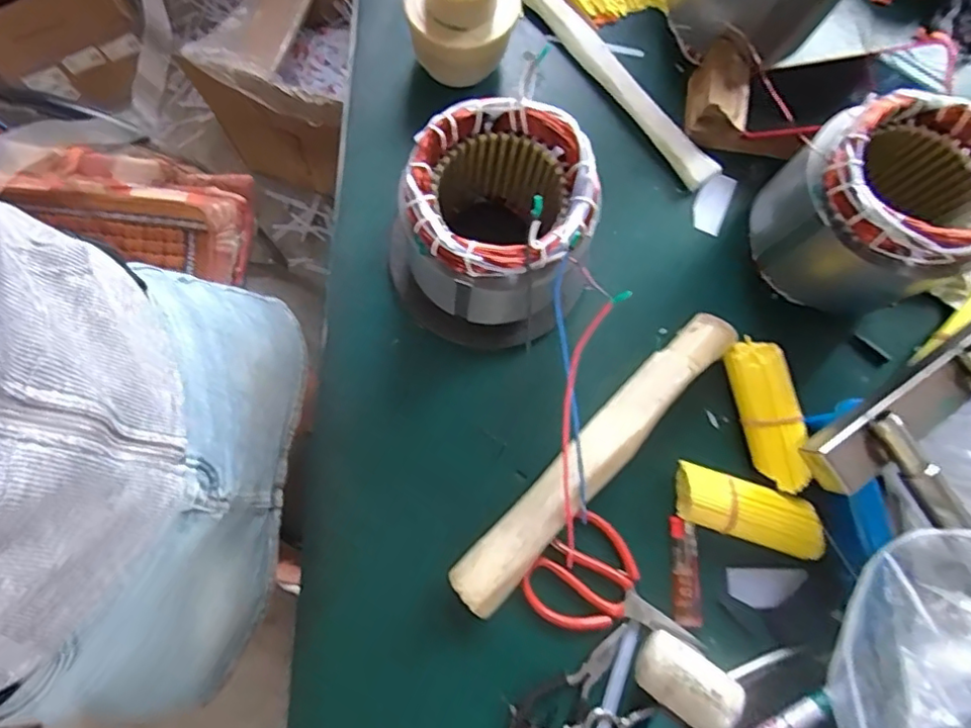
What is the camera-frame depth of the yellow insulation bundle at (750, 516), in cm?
51.7
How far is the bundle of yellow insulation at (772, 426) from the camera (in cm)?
54.1
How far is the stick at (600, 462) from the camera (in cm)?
52.9
